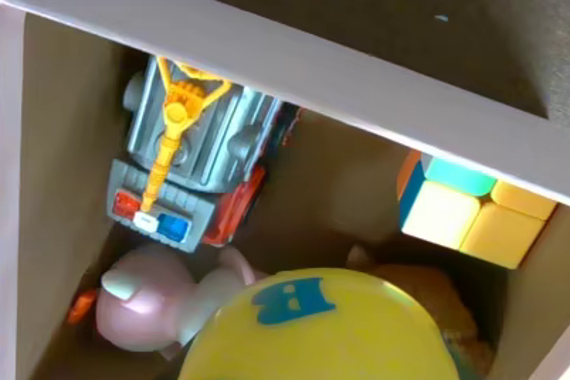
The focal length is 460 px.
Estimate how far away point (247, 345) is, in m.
0.068
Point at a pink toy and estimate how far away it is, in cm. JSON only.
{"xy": [155, 308], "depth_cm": 21.8}
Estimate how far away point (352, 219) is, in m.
0.239
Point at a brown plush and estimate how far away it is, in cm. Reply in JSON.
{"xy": [423, 281], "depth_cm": 19.4}
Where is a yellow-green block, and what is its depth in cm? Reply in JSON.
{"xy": [504, 231], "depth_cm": 17.6}
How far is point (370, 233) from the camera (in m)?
0.241
